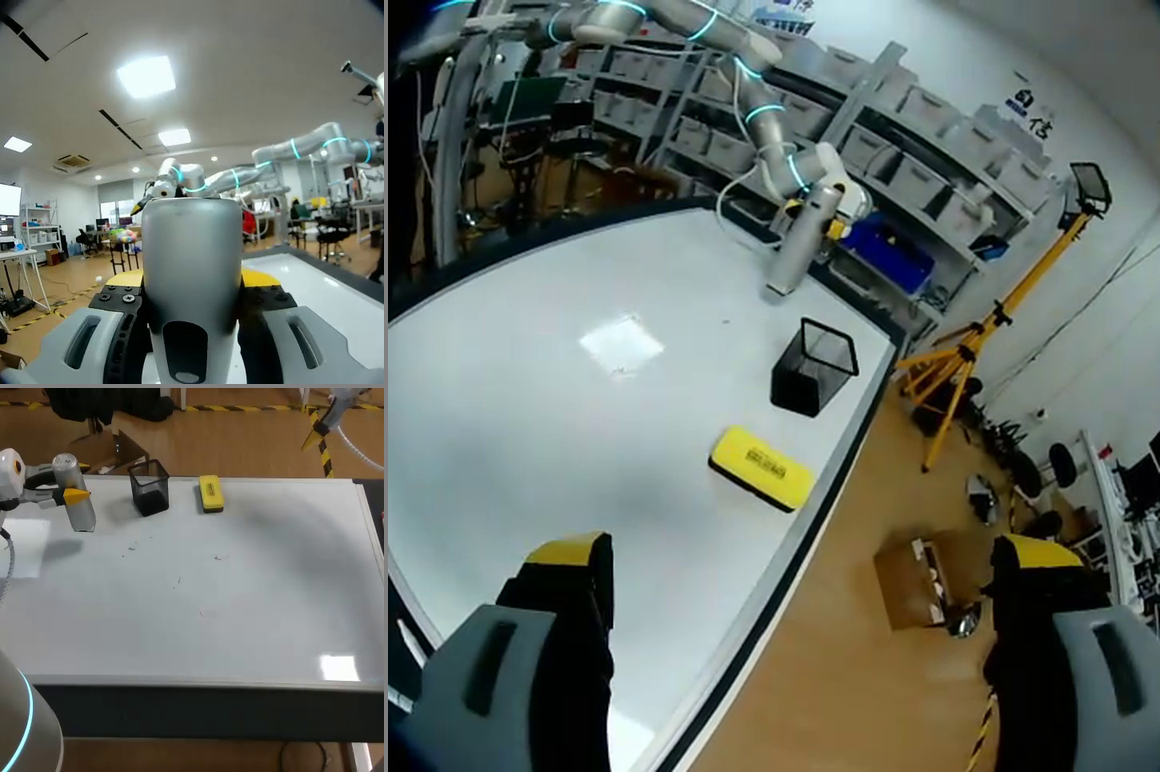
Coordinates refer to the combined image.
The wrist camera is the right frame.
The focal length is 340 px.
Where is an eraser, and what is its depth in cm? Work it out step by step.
Location: (761, 467)
Edges: (716, 440), (807, 498)
Size in the image = sqrt((807 - 716)^2 + (498 - 440)^2) = 108 px
True size: about 11.5 cm
Depth = focal length * true size / size in the image = 340 * 11.5 / 108 = 36.2 cm
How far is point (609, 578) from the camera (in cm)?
6.8
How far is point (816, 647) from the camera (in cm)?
92.6
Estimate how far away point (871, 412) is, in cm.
54.5
